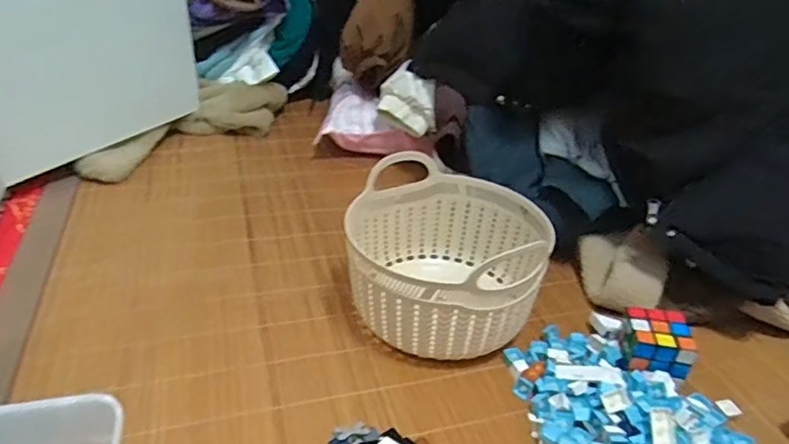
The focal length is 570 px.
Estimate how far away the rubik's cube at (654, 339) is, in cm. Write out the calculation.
Opposite edges: (620, 344), (696, 344)
Actual size ≈ 8.0 cm
Apparent size = 696 − 620 = 76 px
Depth = focal length × actual size / apparent size = 570 × 8.0 / 76 = 60.0 cm
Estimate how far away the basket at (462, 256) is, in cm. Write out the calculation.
Opposite edges: (345, 247), (554, 247)
Actual size ≈ 23.8 cm
Apparent size = 554 − 345 = 209 px
Depth = focal length × actual size / apparent size = 570 × 23.8 / 209 = 64.9 cm
